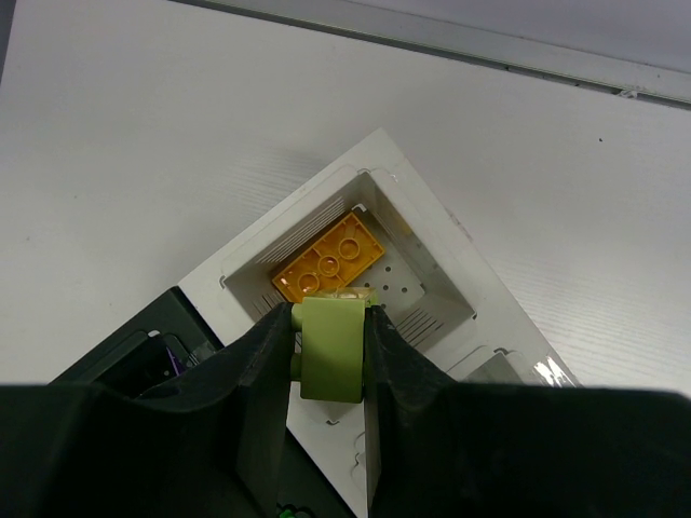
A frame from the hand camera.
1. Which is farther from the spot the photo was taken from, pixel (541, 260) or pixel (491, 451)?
I think pixel (541, 260).
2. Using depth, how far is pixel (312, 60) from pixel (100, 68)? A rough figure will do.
That's roughly 16 centimeters.
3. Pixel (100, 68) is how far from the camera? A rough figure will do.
Its depth is about 30 centimeters.
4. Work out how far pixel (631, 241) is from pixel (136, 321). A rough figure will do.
They're about 31 centimeters apart.
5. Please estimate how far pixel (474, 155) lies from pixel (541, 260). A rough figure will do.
Looks like 9 centimeters.
